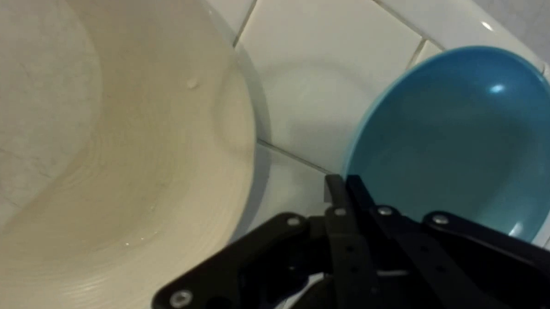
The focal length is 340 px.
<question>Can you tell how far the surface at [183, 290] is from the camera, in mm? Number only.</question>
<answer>88</answer>
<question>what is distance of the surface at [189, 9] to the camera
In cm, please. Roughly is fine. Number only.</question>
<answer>16</answer>
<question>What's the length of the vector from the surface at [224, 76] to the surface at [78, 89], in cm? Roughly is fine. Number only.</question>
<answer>8</answer>
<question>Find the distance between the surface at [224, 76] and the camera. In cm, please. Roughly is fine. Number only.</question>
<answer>18</answer>
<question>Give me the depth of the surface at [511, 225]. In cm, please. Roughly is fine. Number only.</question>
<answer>21</answer>
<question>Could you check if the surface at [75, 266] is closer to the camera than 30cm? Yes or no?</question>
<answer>yes</answer>
